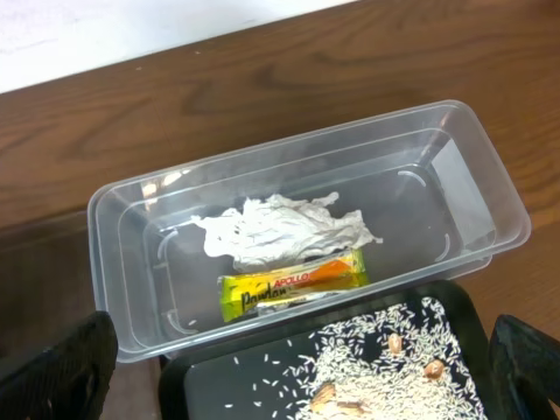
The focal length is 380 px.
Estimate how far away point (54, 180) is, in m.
0.40
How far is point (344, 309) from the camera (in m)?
0.36
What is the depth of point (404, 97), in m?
0.45
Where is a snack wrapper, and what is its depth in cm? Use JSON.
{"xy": [266, 292], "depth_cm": 33.9}
